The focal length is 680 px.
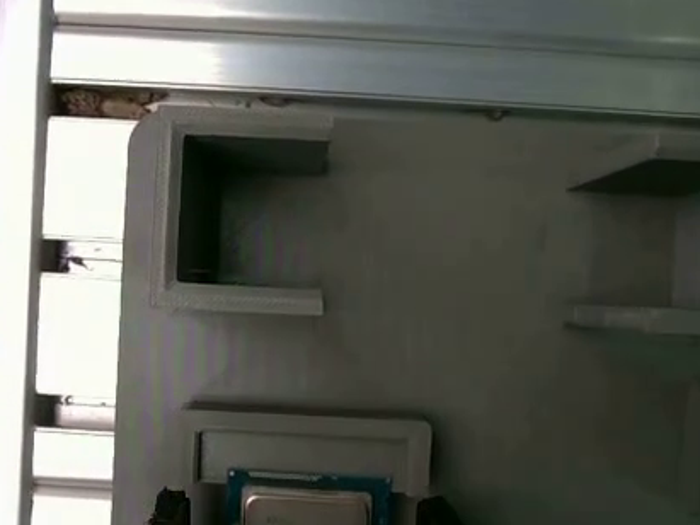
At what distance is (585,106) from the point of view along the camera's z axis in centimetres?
18.0

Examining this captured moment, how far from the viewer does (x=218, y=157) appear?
0.149m

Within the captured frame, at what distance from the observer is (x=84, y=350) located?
0.166 m

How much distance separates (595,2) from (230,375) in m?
0.131

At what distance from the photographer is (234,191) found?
0.164 m

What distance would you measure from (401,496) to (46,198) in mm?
115

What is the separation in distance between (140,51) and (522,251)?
0.108 metres

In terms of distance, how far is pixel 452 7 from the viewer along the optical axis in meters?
0.178

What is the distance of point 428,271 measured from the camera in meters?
0.168

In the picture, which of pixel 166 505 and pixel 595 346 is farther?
pixel 595 346

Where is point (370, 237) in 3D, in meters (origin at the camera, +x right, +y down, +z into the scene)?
(0.005, -0.006, 0.167)

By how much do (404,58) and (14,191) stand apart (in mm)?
105

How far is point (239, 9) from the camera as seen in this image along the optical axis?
0.173 metres

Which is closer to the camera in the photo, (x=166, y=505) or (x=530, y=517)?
(x=166, y=505)

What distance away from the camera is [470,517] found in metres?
0.168

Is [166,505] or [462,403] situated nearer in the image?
[166,505]

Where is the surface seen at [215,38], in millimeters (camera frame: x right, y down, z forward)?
(-34, -57, 172)

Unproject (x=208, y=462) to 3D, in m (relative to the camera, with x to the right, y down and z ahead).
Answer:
(-0.033, 0.047, 0.152)

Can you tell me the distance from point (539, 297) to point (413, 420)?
0.044 m

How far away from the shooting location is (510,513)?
168 mm
